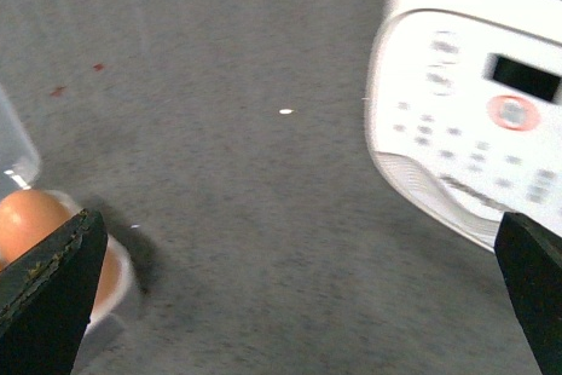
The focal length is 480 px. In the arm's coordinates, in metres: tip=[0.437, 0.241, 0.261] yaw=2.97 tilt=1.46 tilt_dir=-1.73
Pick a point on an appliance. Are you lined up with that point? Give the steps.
Appliance: pixel (503, 98)
Spot straight below the gripper: below the image
Error right in the image ≈ 0.096 m
Error up in the image ≈ 0.108 m
Image right, in the arm's axes = (cos(yaw), sin(yaw)) = (cos(2.97), sin(2.97)) = (-0.985, 0.171)
Image up, in the arm's axes = (-sin(yaw), cos(yaw)) = (-0.171, -0.985)
Move = error right × image right + error up × image up = 0.096 × (-0.985, 0.171) + 0.108 × (-0.171, -0.985) = (-0.113, -0.090) m
Target = tip + move = (0.437, 0.241) + (-0.113, -0.090) = (0.324, 0.151) m
Distance to move = √((-0.113)² + (-0.090)²) = 0.144 m
Lined up (within 0.02 m)? 0.144 ≥ 0.02, so no
